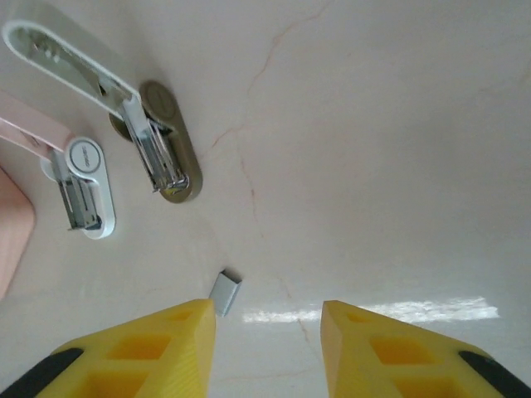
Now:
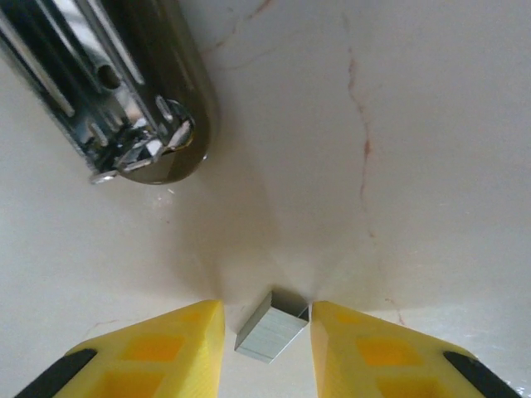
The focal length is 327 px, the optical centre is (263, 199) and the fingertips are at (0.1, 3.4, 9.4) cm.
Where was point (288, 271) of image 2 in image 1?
[231, 256]
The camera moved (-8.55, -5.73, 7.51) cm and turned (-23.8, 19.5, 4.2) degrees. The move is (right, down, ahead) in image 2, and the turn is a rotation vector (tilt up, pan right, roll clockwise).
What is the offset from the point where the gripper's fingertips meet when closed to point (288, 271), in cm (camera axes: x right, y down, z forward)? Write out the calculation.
Same point in image 1: (231, 256)
Lens distortion: small
Corrected for the turn = (231, 256) rotated by (23.8, -19.5, -4.2) degrees = (107, 123)
Parallax in x = 107 − 288 = -181 px
Pixels from centre = 107 − 263 = -156 px
Depth = (focal length × move right − pixels from centre × move ahead) / parallax = (327 × (-8.55) − (-156) × 7.51) / (-181) = (-2795.85 − (-1171.56)) / (-181) = -1624.29 / (-181) = 9.0 cm
Right of the camera = (x − centre x) × depth / focal length = (288 − 263) × 9.0 / 327 = 0.7 cm
Down from the camera = (y − centre y) × depth / focal length = (271 − 199) × 9.0 / 327 = 2.0 cm
From the fingertips = (right, down, depth) − fingertips = (0.7, 2.0, 9.0) − (0.1, 3.4, 9.4) = (0.6, -1.4, -0.4) cm
Between the fingers? maybe
